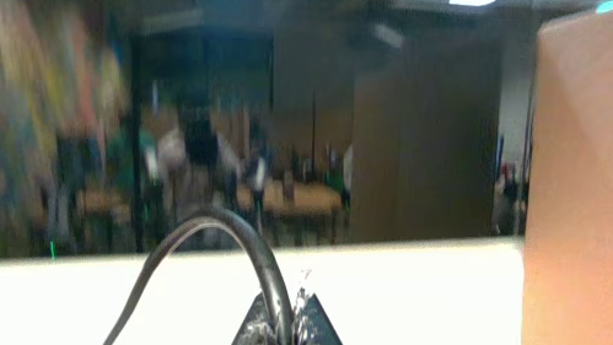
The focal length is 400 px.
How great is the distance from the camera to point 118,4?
2.60m

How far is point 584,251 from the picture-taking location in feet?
2.08

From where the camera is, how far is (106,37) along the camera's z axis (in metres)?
2.58

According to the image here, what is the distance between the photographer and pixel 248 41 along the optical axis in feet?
9.36

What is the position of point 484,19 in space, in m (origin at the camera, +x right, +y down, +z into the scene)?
(1.406, -1.218, 3.276)

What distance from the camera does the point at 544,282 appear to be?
27.80 inches

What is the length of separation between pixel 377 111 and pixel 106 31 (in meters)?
1.86

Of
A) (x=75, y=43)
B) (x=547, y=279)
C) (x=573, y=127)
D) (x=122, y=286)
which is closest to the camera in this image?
(x=122, y=286)

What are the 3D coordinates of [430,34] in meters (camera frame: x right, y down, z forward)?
(0.955, -1.066, 3.178)

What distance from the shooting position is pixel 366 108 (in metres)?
2.35

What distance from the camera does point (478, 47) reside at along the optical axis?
253.1cm

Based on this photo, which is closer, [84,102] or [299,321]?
[299,321]

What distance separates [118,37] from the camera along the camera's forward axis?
8.590 ft

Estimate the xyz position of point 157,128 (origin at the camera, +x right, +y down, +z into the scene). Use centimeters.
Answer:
(-103.6, -30.7, 271.1)

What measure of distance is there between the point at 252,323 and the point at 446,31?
3503 millimetres

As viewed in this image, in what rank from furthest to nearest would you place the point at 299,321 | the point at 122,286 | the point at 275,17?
1. the point at 275,17
2. the point at 122,286
3. the point at 299,321

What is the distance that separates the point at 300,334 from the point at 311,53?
303.5cm

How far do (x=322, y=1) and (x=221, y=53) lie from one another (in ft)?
2.76

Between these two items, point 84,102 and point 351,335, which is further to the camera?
point 84,102

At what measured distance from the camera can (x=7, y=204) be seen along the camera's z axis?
2001 mm

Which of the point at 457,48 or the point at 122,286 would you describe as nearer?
the point at 122,286

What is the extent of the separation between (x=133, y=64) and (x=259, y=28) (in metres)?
0.92

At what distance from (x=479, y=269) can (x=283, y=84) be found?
2.41m
